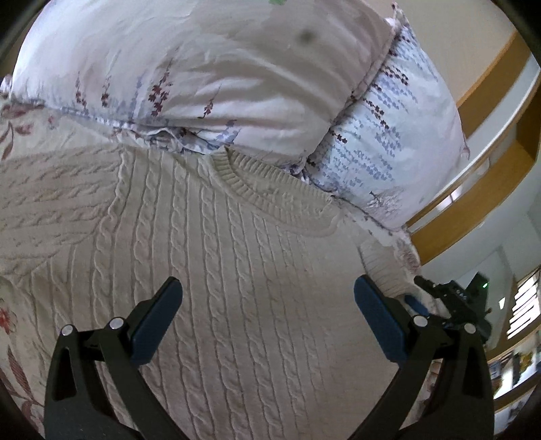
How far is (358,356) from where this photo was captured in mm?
189

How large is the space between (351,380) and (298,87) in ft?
1.124

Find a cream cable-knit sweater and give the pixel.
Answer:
[210,257]

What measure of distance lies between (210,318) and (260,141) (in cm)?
20.0

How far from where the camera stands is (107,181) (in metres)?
0.139

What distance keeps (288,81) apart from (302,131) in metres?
0.074

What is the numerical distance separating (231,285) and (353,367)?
0.549 feet

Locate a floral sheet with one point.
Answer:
(20, 129)

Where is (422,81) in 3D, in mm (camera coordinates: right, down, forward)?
(295, -269, 248)

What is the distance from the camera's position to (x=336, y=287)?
0.787ft

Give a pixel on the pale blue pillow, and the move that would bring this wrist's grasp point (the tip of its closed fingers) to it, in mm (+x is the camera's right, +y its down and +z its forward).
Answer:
(399,135), offset (244, -194, 180)

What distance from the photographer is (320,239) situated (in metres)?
0.281

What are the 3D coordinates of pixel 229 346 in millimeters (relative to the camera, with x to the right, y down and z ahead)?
(-29, 91, 130)

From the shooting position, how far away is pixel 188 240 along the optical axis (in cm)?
16.5

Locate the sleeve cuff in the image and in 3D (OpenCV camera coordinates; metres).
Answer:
(385, 271), at (0.213, 0.092, 0.329)

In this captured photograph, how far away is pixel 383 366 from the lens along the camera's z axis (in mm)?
199

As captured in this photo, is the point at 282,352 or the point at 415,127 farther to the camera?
the point at 415,127

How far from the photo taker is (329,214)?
12.90 inches

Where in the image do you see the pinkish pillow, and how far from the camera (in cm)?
[203, 64], 15.2 cm

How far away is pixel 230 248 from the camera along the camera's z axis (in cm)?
18.5

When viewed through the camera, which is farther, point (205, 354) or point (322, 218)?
point (322, 218)

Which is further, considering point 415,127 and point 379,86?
point 415,127
